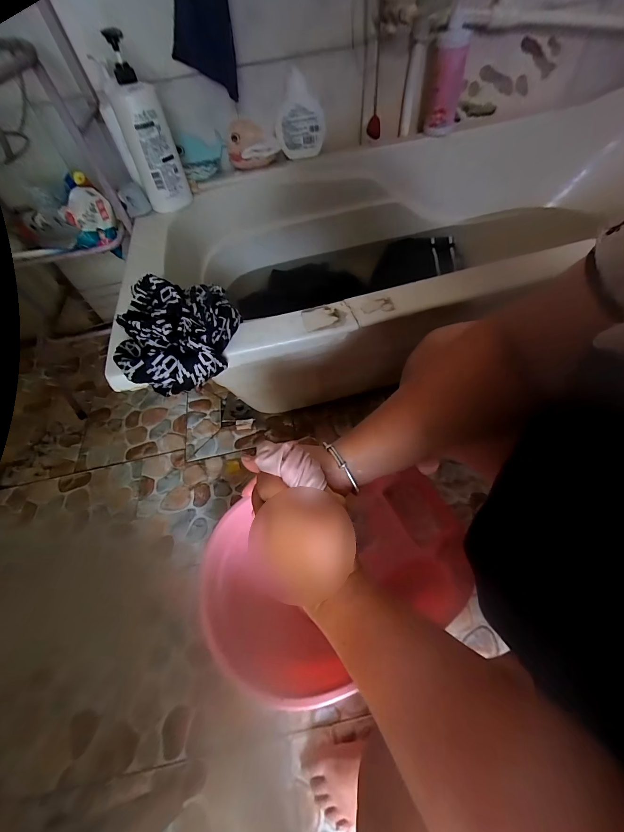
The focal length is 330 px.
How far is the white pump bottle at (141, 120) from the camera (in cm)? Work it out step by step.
Endpoints: (107, 28), (175, 211)
Physical span ≈ 41.3 cm
Apparent span = √((175 - 107)² + (211 - 28)²) = 195 px
Distance from the camera = focal length · physical span / apparent span = 330 · 41.3 / 195 = 69.9 cm
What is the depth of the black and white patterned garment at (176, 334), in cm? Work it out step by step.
Endpoints: (115, 320), (241, 320)
Physical span ≈ 18.7 cm
Apparent span = 241 - 115 = 126 px
Distance from the camera = focal length · physical span / apparent span = 330 · 18.7 / 126 = 49.0 cm
